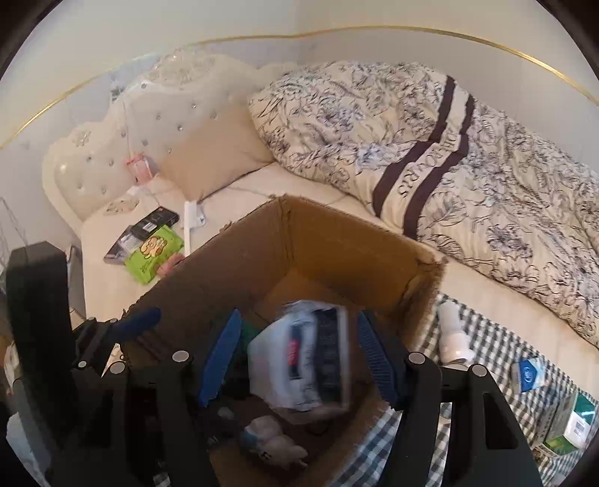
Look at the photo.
Operator: If I drew a straight line from the point at (162, 350) to the point at (158, 115), how long would it be (centimeters)? Reply in plain English.
Robot: Just about 101.1 centimeters.
Operator: If I drew a straight line from the point at (335, 155) to the point at (204, 85), how long would it be (centimeters)? Reply in plain English.
Robot: Just about 85.8 centimeters.
Operator: If I drew a straight line from the point at (437, 232) to the point at (131, 196), how long would it be (centimeters)? Reply in plain English.
Robot: Just about 96.7 centimeters.
Operator: So how far away from us is the point at (131, 196) in this picture (centimeters)? Reply in plain English.
Robot: Estimated at 68.7 centimeters.
Operator: Which one is more in the foreground, the point at (437, 232) or the point at (162, 350)? Reply in plain English.
Robot: The point at (162, 350), I think.
Operator: So how far away from us is the point at (158, 115) in this picture (centimeters)? Reply in plain English.
Robot: 75.4 centimeters or so.
